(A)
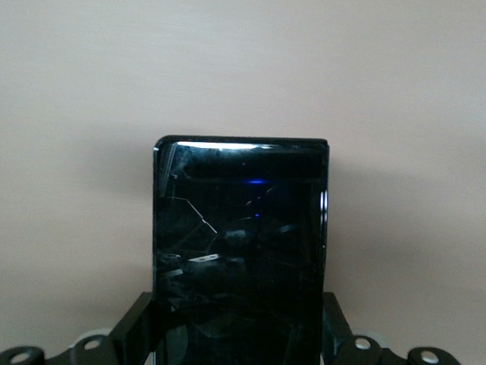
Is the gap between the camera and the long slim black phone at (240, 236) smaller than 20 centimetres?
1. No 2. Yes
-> 2.
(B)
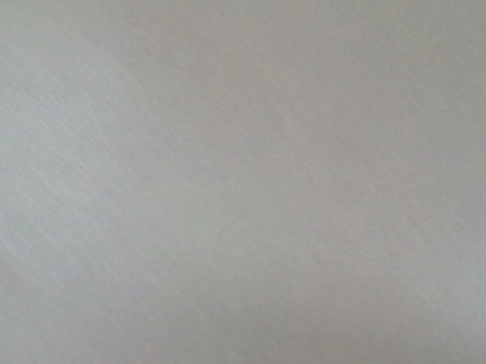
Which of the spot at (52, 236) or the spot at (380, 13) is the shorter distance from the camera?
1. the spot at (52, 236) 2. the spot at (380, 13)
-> 1.
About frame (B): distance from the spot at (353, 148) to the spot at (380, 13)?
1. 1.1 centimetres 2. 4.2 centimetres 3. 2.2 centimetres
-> 2.
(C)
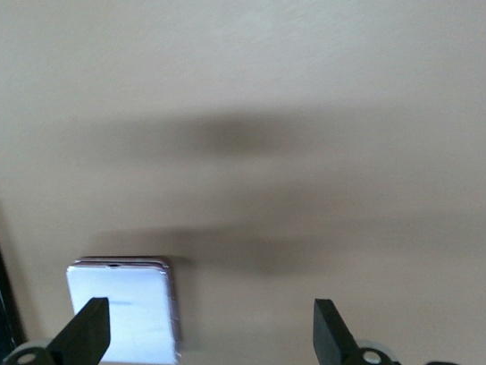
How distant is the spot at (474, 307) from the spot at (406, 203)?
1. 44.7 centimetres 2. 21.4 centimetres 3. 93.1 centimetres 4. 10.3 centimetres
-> 4.
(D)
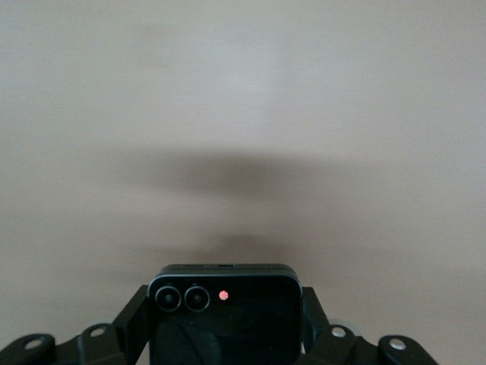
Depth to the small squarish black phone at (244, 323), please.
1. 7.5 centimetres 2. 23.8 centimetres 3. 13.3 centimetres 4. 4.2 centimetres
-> 3.
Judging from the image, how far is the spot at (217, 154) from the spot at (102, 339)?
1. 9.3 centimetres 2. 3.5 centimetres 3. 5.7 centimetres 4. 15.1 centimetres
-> 4.
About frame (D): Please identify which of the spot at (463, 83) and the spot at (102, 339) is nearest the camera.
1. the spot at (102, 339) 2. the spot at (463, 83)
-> 1.
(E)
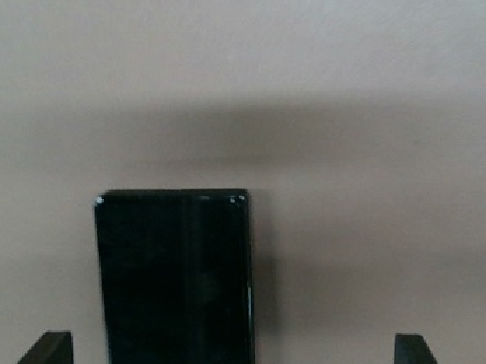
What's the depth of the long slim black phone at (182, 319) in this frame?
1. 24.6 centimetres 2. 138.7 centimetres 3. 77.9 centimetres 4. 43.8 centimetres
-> 1.
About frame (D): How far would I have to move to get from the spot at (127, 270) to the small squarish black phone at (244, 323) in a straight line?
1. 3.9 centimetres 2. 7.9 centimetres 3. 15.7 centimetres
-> 3.
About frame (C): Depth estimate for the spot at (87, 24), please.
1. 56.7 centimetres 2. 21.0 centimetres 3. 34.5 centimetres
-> 2.
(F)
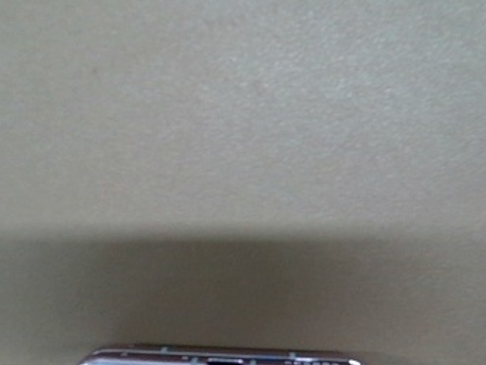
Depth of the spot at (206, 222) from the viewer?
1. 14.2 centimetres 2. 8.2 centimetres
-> 1.
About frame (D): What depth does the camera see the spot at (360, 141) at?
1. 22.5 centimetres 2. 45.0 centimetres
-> 1.
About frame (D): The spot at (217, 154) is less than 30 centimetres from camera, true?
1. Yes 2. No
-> 1.
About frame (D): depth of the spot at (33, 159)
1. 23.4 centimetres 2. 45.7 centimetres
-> 1.
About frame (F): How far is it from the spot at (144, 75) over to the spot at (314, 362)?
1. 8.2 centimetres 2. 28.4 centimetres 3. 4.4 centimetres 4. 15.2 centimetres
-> 1.
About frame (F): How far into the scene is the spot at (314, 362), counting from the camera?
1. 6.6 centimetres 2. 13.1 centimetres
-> 2.
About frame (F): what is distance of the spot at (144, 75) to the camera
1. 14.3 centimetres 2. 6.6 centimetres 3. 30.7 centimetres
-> 1.
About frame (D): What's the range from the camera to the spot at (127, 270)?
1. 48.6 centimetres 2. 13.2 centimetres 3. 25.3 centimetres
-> 3.
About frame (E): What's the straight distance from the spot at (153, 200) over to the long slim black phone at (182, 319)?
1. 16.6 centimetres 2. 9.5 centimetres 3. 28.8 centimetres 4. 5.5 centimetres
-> 4.
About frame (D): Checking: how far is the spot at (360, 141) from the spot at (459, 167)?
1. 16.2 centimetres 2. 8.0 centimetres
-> 2.
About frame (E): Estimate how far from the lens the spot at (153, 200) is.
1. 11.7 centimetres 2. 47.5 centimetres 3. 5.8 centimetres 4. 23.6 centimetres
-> 4.
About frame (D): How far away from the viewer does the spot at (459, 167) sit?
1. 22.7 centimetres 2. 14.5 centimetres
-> 1.
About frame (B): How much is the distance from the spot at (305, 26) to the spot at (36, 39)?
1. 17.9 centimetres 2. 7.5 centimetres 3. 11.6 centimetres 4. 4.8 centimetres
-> 2.
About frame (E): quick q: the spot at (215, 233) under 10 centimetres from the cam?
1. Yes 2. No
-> 2.
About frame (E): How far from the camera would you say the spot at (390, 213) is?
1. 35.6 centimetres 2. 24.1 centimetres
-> 2.
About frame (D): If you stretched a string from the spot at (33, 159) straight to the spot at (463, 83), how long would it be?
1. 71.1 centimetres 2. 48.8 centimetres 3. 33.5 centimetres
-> 3.
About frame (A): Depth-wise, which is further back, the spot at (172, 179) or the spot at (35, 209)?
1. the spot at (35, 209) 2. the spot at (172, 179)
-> 1.
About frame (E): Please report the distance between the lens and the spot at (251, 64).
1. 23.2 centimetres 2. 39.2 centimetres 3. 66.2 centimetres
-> 1.
